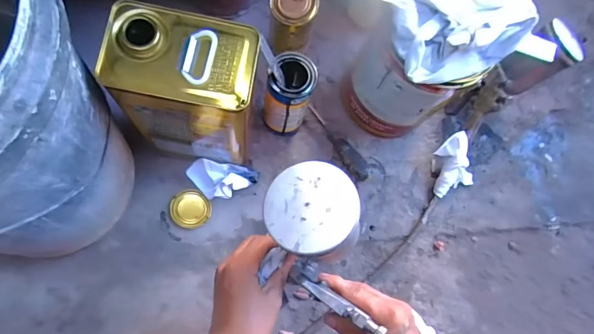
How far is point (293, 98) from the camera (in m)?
0.574
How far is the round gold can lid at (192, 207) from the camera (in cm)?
62.8
